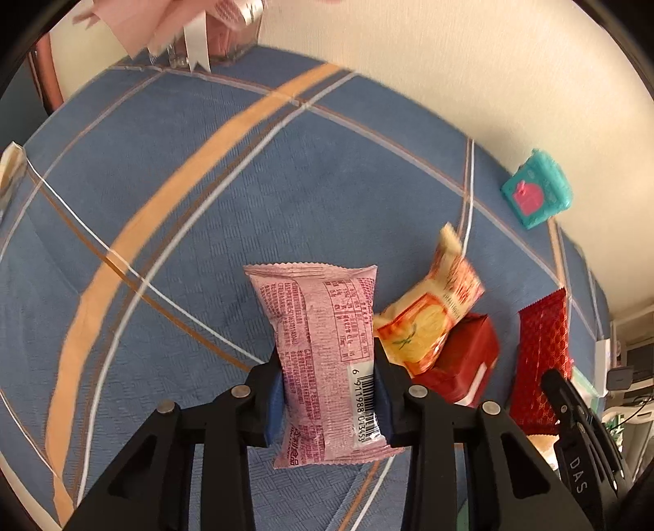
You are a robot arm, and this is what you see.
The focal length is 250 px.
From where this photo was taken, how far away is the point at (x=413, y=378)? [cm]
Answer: 14.9
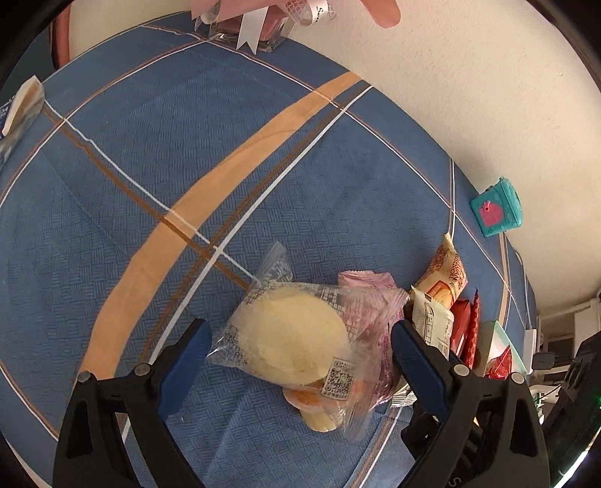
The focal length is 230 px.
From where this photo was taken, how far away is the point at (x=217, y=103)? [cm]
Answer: 17.4
